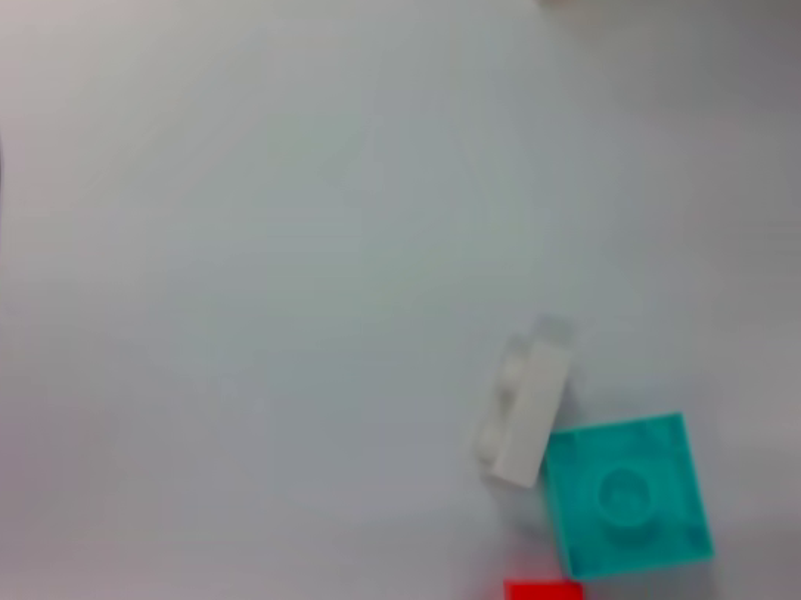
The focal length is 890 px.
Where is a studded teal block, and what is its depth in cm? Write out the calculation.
Location: (627, 497)
Edges: (547, 509), (698, 485)
Span in the image = √((698 - 547)² + (509 - 485)²) = 153 px
Real span ≈ 3.3 cm
Depth = focal length · real span / span in the image = 890 · 3.3 / 153 = 19.2 cm
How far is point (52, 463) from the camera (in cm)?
20.6
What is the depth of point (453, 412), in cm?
20.9
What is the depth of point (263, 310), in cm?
21.4
